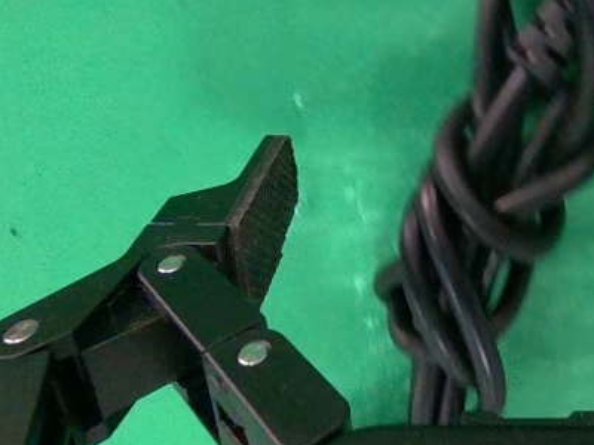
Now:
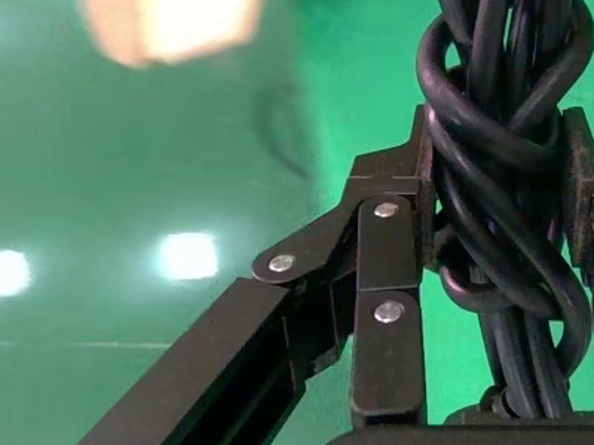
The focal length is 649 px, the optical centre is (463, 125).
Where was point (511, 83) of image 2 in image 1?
moved
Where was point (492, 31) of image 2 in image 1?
moved
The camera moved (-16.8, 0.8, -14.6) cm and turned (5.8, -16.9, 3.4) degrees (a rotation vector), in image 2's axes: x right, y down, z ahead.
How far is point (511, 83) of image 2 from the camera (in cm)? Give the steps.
Same point in image 1: it moved, so can't triangulate
Depth by eye ≈ 14.3 cm
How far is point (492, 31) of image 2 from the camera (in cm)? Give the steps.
Same point in image 1: it moved, so can't triangulate
Depth by eye ≈ 13.7 cm
